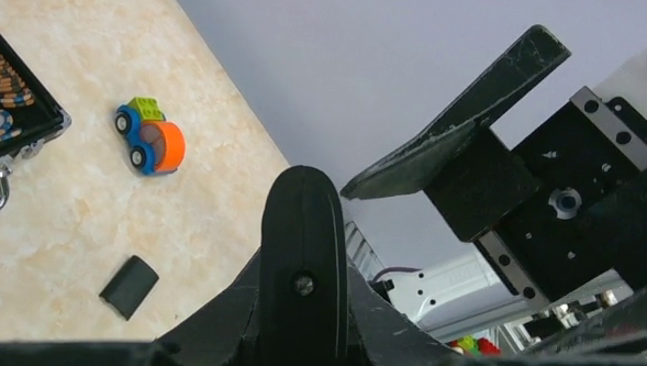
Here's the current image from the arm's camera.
(1) The toy car at pixel (149,140) — depth?
Solution: 571 mm.
(2) Give the depth of the remote at pixel (129,287) relative to the camera.
Solution: 484 mm.
(3) Depth ordering question: pixel (592,107) in front of pixel (276,161) relative to the camera? Answer yes or no.
Solution: Yes.
(4) What's the range from the camera to pixel (477,231)?
Solution: 251 mm.
(5) Can you tell me whether pixel (463,128) or pixel (270,35) is closer to the camera?
Solution: Pixel (463,128).
